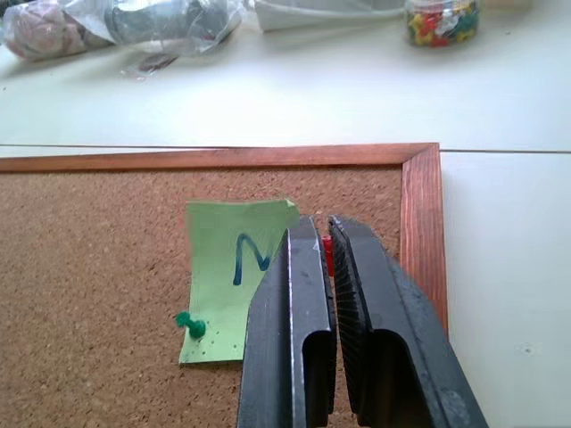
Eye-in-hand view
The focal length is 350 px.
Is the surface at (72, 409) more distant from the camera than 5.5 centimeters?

yes

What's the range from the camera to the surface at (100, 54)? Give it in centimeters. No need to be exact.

Estimated at 46 centimeters.

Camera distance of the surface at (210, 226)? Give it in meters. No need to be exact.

Approximately 0.16 meters.

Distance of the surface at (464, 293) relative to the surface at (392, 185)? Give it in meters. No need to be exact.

Roughly 0.07 meters.

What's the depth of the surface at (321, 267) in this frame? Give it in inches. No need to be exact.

I'd estimate 3 inches.

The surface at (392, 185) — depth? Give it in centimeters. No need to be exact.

Maybe 18 centimeters.

